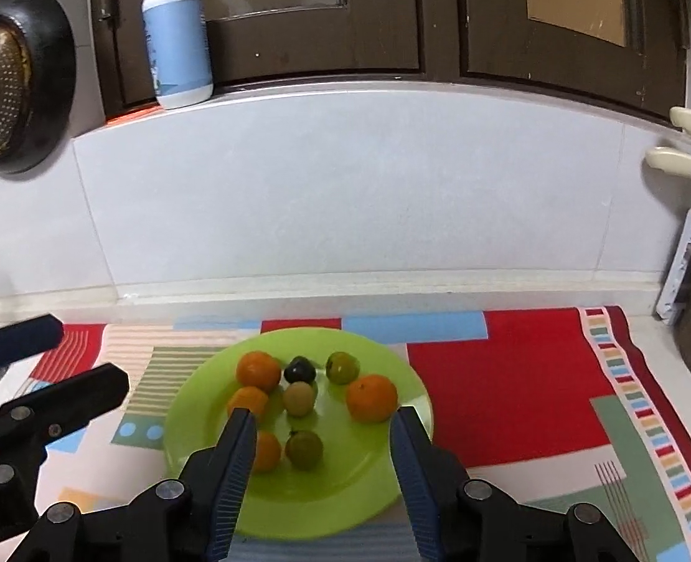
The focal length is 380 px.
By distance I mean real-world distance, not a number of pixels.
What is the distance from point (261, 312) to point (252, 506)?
221 mm

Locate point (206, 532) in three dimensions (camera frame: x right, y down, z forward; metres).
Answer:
(-0.027, 0.048, 0.059)

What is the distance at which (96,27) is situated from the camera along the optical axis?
0.30 metres

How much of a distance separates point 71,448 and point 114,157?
0.961 feet

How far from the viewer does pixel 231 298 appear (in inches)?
15.89

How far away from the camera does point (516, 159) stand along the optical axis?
0.34 m

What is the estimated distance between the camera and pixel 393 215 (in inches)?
14.68

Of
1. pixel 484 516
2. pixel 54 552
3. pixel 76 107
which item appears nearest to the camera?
pixel 54 552

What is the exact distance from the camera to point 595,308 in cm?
39.7

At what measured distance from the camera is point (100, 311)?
405 mm

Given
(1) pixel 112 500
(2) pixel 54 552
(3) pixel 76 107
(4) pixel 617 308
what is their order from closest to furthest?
(2) pixel 54 552 < (1) pixel 112 500 < (3) pixel 76 107 < (4) pixel 617 308

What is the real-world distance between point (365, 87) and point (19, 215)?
0.44 m

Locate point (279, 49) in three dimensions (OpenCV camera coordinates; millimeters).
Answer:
(-65, -244, 345)

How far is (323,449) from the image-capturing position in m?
0.26

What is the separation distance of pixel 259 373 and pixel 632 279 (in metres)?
0.47

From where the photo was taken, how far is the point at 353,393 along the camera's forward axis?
29.4 centimetres

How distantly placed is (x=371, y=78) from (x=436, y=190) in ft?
0.45

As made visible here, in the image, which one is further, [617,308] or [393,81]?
[617,308]

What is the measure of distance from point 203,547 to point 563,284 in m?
0.45

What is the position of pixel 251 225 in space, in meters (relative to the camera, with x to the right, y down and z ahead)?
(-0.094, -0.056, 0.376)

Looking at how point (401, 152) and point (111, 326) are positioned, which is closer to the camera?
point (401, 152)

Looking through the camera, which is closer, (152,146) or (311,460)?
(311,460)

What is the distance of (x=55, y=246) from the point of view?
1.230 ft
